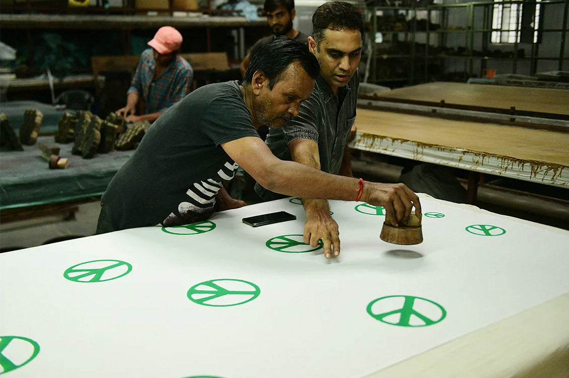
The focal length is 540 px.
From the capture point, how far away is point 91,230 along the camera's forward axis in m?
3.09

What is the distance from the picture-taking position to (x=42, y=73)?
17.1 feet

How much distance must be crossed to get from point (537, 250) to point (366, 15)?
4.03m

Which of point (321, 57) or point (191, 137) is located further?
point (321, 57)

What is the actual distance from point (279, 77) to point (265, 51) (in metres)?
0.10

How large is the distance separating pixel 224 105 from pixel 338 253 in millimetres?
503

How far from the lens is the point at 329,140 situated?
2002 millimetres

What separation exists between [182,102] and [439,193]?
161cm

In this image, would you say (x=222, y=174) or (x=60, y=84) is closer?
(x=222, y=174)

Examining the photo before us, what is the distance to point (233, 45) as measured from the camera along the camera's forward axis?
6.61 metres

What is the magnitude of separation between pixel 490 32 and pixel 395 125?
67 centimetres

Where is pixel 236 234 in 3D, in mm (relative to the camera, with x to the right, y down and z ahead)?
(-140, 133, 1571)

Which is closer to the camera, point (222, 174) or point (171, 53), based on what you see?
point (222, 174)

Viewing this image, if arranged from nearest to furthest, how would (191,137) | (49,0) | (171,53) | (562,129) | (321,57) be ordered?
(191,137), (321,57), (562,129), (171,53), (49,0)

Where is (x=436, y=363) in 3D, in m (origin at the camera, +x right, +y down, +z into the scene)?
(0.25, 0.29, 0.90)

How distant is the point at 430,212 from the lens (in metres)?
1.81

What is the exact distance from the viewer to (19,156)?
313cm

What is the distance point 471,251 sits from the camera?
1436mm

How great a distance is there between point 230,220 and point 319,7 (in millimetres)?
817

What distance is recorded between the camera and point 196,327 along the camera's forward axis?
40.1 inches

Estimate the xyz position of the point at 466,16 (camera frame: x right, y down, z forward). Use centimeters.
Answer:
(98, -93, 291)

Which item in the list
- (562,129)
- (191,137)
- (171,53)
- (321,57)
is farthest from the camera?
(171,53)

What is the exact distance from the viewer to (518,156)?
2150 mm
